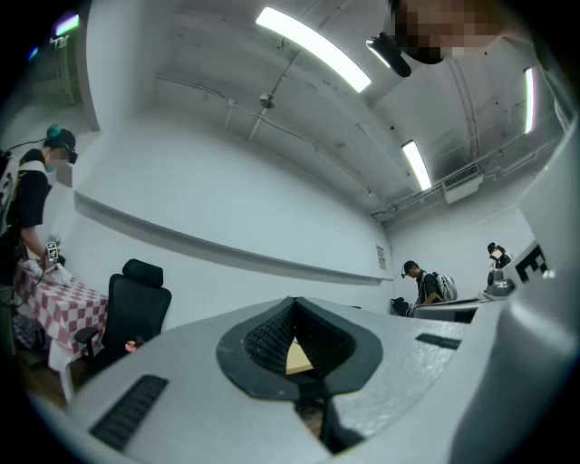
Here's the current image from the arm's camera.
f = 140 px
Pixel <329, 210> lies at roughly 233 centimeters from the camera.
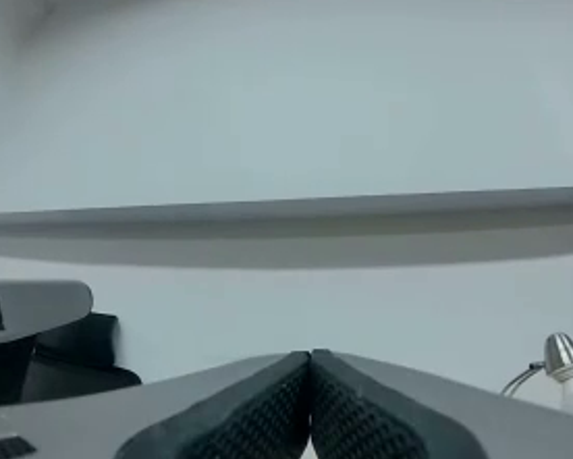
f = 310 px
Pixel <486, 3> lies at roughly 97 centimeters from the camera.
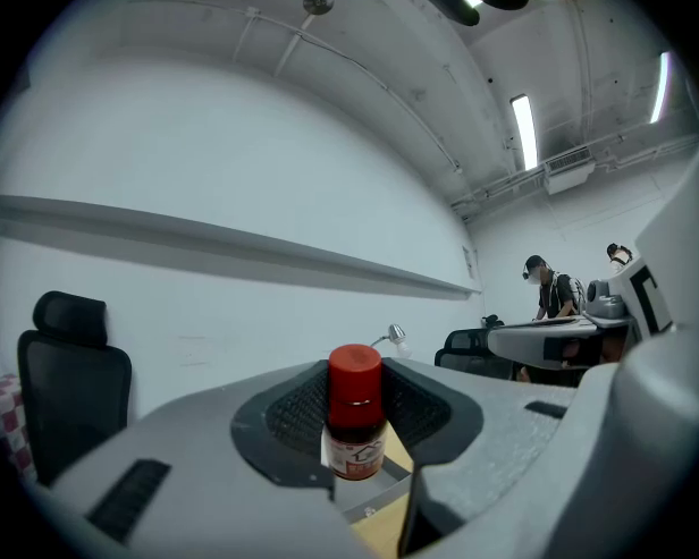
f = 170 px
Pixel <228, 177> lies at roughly 60 centimeters from the camera.
